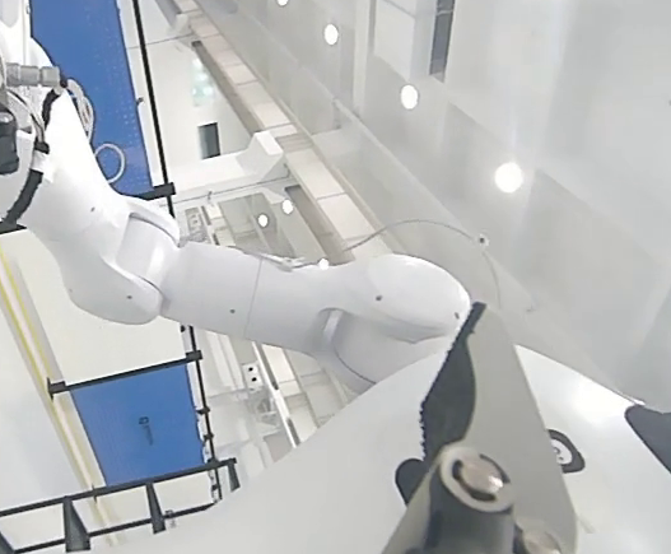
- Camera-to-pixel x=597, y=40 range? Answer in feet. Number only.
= 15.5
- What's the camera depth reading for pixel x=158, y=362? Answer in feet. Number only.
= 13.8
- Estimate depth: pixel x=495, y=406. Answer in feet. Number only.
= 0.4
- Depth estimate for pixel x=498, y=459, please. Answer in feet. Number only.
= 0.3
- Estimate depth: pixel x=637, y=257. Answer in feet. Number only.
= 16.2
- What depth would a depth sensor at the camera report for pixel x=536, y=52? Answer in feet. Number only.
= 16.8
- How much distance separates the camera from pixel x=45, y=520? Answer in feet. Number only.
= 8.7
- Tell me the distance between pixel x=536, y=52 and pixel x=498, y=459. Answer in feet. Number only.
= 18.0
